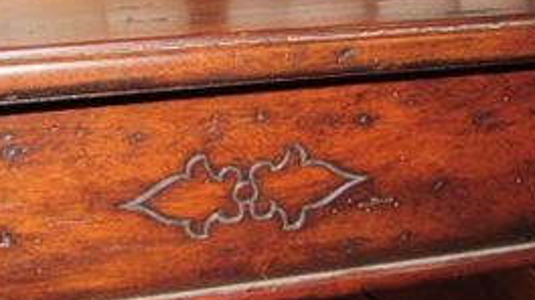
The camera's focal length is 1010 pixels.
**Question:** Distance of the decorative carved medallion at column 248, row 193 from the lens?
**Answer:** 0.538 m

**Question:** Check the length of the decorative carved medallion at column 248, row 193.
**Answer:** 0.144 m

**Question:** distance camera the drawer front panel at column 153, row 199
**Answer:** 0.526 m

